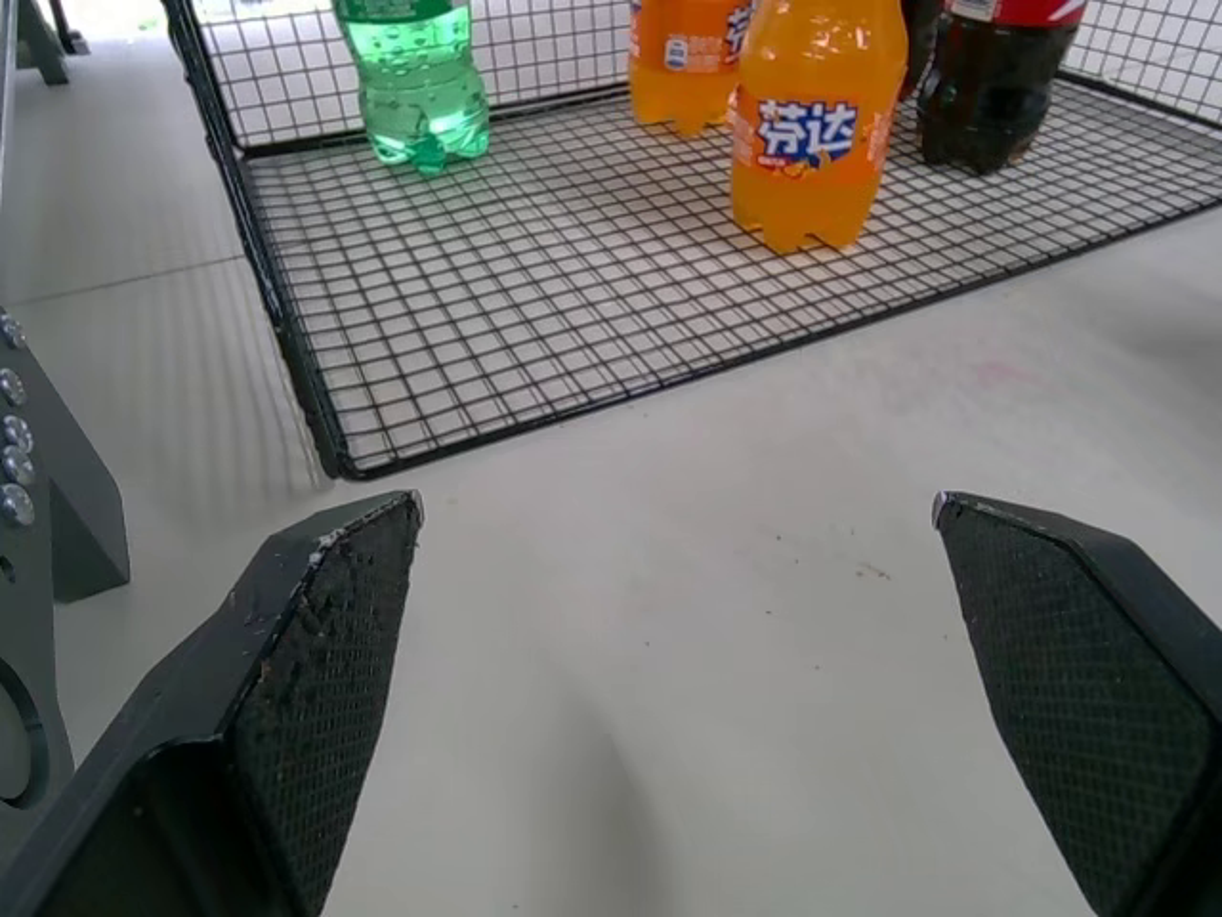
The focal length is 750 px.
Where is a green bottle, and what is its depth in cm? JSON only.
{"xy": [422, 86], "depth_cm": 34.9}
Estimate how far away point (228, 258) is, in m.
0.326
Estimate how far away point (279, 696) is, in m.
0.062
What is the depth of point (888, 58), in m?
0.265
